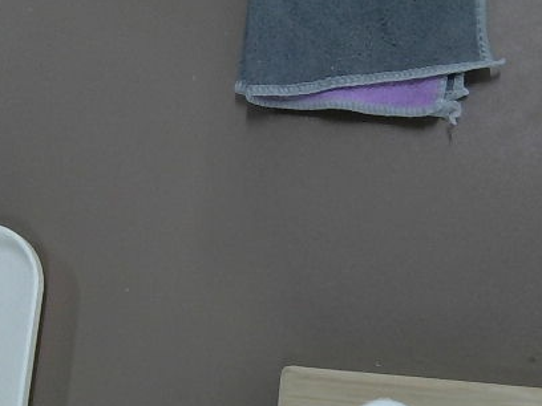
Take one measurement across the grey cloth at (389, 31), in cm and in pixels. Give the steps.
Actual size ≈ 12.8 cm
Edges: (246, 31), (485, 31)
Apparent size = 485 − 246 = 239 px
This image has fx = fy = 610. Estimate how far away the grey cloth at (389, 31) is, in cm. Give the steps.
Distance = focal length × actual size / apparent size = 610 × 12.8 / 239 = 32.7 cm
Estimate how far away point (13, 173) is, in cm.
35.8
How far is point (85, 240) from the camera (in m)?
0.35
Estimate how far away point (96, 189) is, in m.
0.35
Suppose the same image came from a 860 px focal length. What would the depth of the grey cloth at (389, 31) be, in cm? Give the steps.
Distance = focal length × actual size / apparent size = 860 × 12.8 / 239 = 46.1 cm
